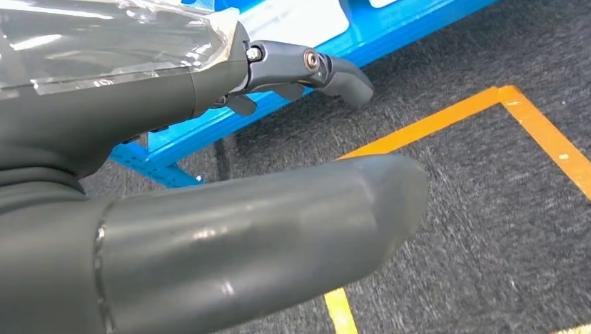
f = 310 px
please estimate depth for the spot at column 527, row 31 46.0cm
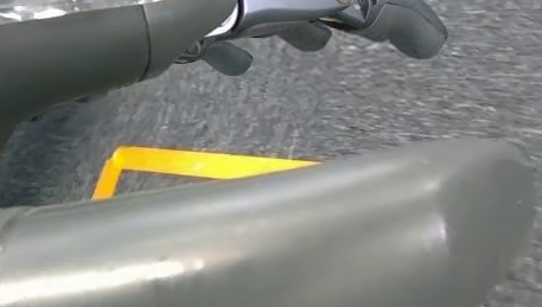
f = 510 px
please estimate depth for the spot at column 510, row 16 46.7cm
